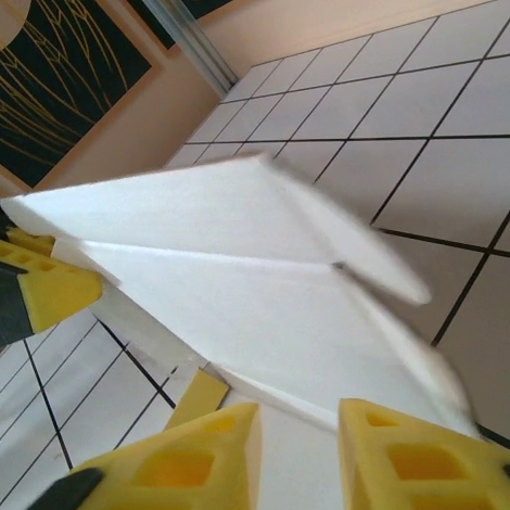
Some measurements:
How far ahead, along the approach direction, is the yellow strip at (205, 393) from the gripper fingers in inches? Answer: 6.4
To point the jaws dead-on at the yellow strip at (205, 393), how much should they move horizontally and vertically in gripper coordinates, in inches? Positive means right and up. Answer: [-2.4, -5.7]
